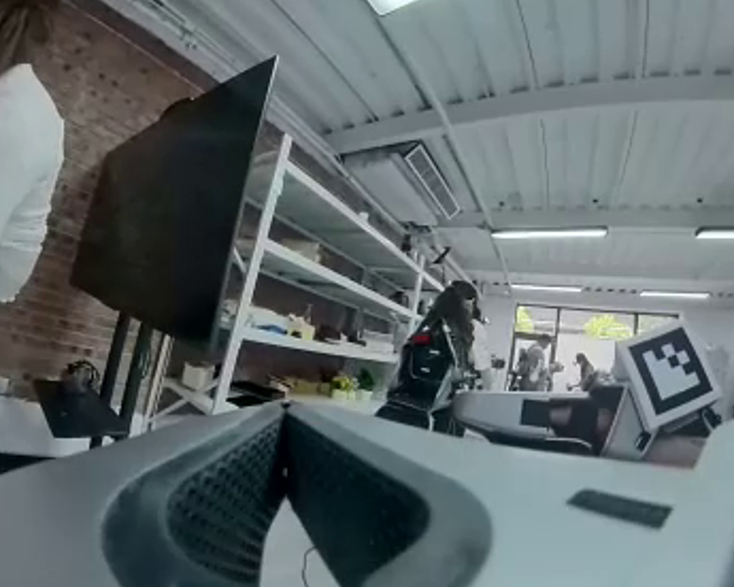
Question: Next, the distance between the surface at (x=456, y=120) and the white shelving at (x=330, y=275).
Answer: 146 centimeters

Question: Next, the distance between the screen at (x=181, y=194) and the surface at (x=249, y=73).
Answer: 36 centimeters

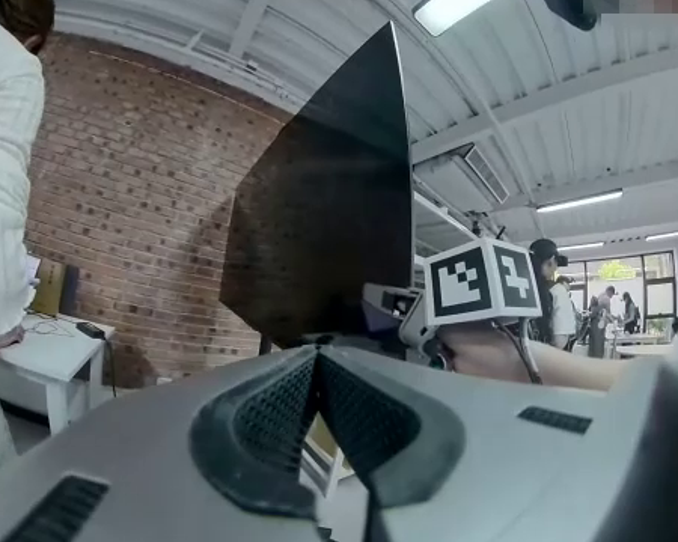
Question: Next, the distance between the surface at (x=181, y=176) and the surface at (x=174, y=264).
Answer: 53 centimeters

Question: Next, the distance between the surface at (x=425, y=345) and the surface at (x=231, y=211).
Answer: 140 centimeters

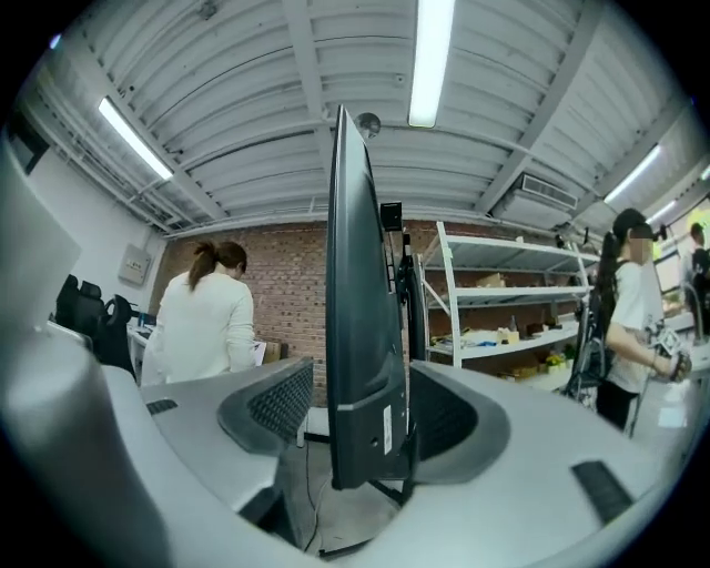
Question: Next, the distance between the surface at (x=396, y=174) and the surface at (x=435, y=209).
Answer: 63 centimeters

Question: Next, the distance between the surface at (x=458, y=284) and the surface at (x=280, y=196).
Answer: 255 centimeters

